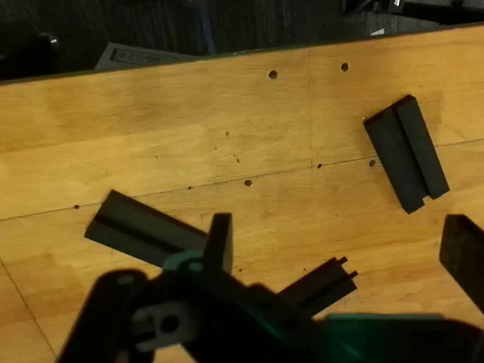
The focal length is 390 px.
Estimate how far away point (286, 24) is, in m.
1.164
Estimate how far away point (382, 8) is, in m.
0.460
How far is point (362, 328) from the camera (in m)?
0.090
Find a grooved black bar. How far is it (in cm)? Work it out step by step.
Location: (130, 228)
Opposite edges: (97, 212), (181, 251)
Size in the image = sqrt((181 - 97)^2 + (251 - 212)^2) = 93 px
Actual size ≈ 11.0 cm
Depth = focal length * actual size / size in the image = 390 * 11.0 / 93 = 46.1 cm
